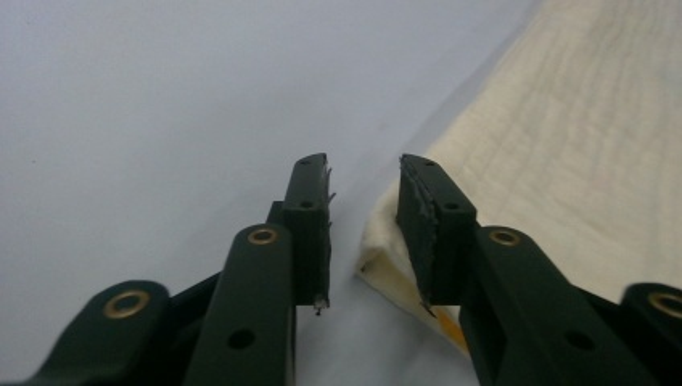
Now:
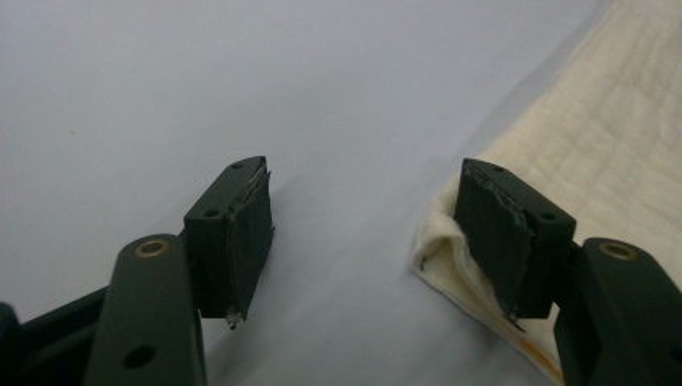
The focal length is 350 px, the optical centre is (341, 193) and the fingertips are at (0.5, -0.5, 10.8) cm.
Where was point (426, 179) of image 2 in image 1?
[372, 184]
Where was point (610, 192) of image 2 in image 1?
[528, 189]
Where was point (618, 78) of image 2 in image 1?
[534, 85]
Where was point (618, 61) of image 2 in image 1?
[533, 70]
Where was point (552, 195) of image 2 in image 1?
[481, 193]
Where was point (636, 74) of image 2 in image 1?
[549, 81]
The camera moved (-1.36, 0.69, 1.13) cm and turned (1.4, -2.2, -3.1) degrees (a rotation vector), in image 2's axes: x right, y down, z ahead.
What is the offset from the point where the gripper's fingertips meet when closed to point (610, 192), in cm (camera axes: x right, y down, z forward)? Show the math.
In image 1: (528, 189)
Lens distortion: small
Without the rotation = (528, 189) rotated by (-1.4, 2.2, 3.1) degrees = (545, 208)
Shift in x = 545 − 610 = -65 px
Pixels from centre = 545 − 341 = 204 px
Depth = (focal length × move right − pixels from centre × move ahead) ÷ shift = (350 × (-1.36) − 204 × 1.13) ÷ (-65) = (-476 − 230.52) ÷ (-65) = -706.52 ÷ (-65) = 10.9 cm
Right of the camera = (x − centre x) × depth ÷ focal length = (610 − 341) × 10.9 ÷ 350 = 8.4 cm
Down from the camera = (y − centre y) × depth ÷ focal length = (192 − 193) × 10.9 ÷ 350 = 0.0 cm
Offset = (right, down, depth) − fingertips = (8.4, 0.0, 10.9) − (0.5, -0.5, 10.8) = (7.9, 0.5, 0.1) cm
Between the fingers? no
